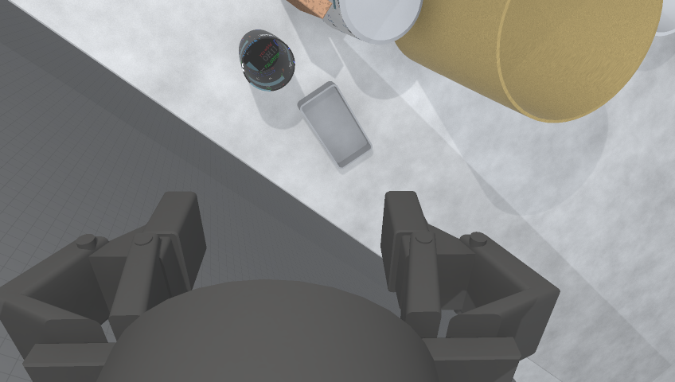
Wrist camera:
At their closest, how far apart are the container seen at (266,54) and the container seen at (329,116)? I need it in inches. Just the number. 1.8
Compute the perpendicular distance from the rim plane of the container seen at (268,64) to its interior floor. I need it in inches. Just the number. 3.1
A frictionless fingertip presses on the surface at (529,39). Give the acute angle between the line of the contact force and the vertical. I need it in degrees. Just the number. 88
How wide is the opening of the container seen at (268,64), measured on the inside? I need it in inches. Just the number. 1.7
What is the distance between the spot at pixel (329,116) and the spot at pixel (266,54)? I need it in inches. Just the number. 3.9
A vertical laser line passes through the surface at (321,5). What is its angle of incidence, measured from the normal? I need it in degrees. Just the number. 0
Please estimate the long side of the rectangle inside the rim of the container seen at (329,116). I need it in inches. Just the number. 3.6
